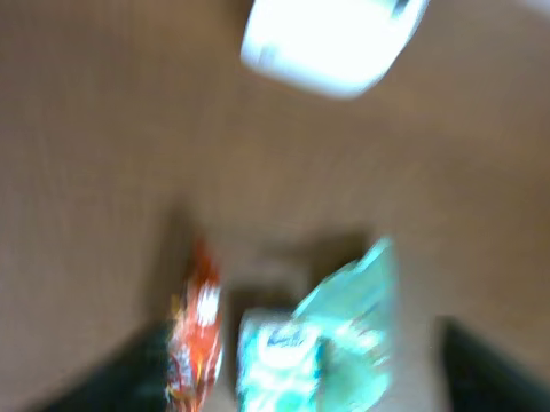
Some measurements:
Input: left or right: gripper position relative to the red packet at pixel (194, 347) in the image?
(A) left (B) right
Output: B
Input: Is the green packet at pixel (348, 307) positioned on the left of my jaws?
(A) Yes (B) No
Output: B
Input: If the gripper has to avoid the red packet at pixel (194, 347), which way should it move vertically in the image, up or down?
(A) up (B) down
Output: A
